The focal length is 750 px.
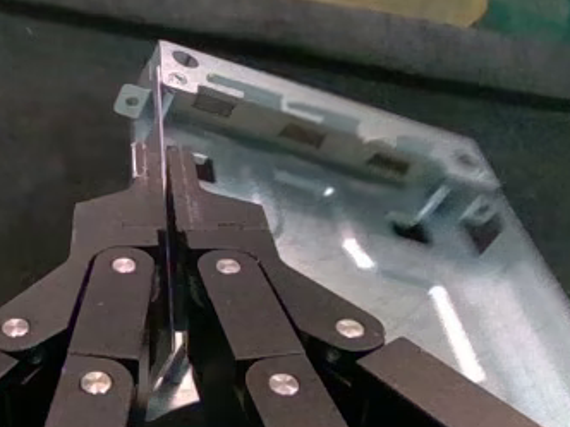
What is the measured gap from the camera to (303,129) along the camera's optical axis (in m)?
0.194

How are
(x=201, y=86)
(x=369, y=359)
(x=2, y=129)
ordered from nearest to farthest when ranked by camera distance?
(x=369, y=359) → (x=201, y=86) → (x=2, y=129)

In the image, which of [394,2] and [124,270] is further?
[394,2]

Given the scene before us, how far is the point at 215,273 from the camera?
0.115 m

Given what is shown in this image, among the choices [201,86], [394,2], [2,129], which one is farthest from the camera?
[394,2]

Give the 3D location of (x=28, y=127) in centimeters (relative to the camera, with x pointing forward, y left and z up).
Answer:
(22.8, 8.1, 2.7)

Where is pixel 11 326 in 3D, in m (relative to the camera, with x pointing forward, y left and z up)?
(0.097, 0.037, -0.016)

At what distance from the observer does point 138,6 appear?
24.7 cm

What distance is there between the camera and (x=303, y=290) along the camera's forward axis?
0.377 ft

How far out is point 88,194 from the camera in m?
0.230

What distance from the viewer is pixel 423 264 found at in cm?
20.3

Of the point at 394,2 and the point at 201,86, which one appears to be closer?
the point at 201,86

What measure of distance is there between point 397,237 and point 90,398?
130 millimetres

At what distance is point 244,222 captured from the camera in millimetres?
135

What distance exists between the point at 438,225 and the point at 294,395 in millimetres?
125

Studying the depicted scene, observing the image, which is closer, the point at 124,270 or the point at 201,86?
the point at 124,270

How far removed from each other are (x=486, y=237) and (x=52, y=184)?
0.408 feet

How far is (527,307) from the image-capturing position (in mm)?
204

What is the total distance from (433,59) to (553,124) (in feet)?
0.177

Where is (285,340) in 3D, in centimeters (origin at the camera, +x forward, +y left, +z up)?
(10.2, 0.0, -1.7)

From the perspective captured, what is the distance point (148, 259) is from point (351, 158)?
0.313 ft

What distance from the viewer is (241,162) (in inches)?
7.56

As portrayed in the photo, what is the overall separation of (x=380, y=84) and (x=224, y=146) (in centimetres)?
10.4
